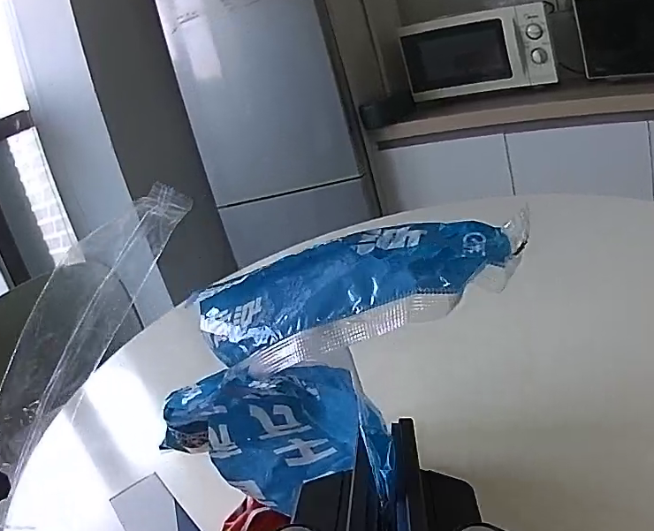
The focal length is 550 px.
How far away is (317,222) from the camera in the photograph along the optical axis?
5.327 ft

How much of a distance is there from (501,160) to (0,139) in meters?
1.670

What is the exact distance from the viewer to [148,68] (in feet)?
5.515

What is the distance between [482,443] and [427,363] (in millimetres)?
109

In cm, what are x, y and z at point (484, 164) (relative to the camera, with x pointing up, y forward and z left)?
(28.5, 145.6, -43.4)

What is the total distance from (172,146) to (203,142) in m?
0.206

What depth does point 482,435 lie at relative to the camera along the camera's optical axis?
330mm

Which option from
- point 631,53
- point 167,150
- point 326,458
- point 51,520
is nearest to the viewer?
point 326,458

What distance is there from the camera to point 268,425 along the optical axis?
0.140 meters

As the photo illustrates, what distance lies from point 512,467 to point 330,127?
4.290 feet

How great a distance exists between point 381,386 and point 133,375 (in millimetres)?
299

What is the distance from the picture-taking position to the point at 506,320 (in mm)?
448

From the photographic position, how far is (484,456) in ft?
1.020

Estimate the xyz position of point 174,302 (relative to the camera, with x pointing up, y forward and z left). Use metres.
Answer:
(-0.120, 1.792, 0.517)

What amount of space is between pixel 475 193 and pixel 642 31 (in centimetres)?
68.8

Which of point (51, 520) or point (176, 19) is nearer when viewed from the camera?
point (51, 520)

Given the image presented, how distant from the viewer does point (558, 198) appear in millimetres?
686

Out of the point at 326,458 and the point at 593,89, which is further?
the point at 593,89

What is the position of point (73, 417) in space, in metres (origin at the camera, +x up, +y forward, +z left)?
(-0.153, 0.510, 0.268)

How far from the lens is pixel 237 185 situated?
5.449 ft

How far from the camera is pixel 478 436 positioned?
0.329 meters

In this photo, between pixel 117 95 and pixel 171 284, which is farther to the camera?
pixel 171 284

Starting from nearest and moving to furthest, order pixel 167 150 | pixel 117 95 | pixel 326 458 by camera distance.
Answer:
pixel 326 458
pixel 117 95
pixel 167 150
